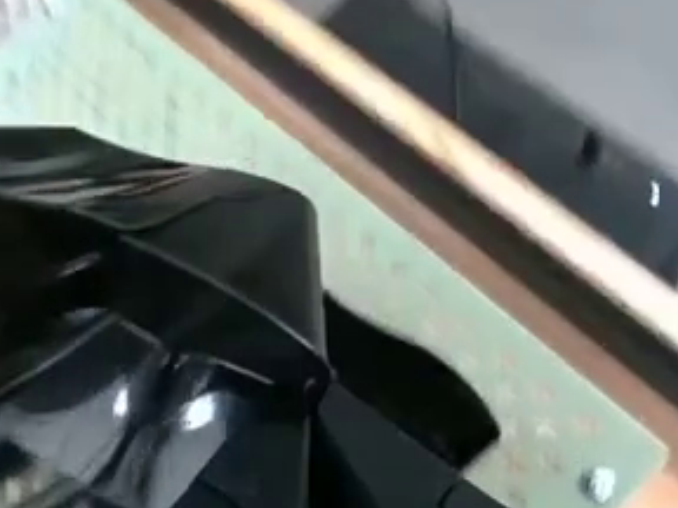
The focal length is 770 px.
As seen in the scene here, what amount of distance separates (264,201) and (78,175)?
0.106 feet

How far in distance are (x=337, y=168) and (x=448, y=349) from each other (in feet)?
0.657

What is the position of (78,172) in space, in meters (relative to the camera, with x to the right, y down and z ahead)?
(-0.045, -0.014, 0.128)

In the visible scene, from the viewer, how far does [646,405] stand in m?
0.380

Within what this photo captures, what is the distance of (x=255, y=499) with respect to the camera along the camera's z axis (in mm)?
68

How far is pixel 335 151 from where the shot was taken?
448 millimetres

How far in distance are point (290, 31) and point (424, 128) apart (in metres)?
0.102

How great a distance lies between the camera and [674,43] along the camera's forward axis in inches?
54.60

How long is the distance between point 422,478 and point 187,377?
4.7 centimetres

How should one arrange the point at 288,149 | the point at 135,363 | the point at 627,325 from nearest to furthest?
the point at 135,363, the point at 288,149, the point at 627,325

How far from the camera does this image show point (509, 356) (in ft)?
0.864

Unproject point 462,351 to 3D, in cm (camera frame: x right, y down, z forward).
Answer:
(4.1, 3.3, 26.6)

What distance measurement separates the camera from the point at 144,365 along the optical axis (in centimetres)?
11.4

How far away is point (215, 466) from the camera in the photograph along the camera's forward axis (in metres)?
0.076

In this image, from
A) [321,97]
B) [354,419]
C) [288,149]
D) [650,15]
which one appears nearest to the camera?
[354,419]

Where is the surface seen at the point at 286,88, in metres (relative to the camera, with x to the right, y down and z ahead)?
(-0.033, -0.100, 0.463)

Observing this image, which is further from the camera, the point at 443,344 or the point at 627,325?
the point at 627,325

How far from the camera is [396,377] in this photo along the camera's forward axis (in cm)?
22.8

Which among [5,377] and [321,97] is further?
[321,97]

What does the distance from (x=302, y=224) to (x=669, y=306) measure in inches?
12.27

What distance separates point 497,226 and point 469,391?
20.6cm

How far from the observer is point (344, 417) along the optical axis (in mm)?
92

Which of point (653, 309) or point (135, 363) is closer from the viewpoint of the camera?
point (135, 363)
